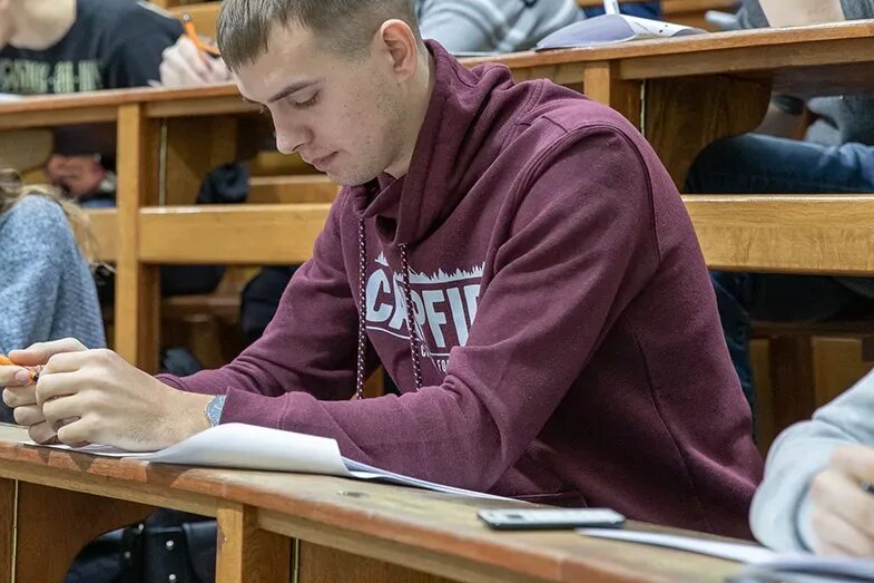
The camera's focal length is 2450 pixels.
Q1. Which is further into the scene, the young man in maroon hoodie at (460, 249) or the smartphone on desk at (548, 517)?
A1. young man in maroon hoodie

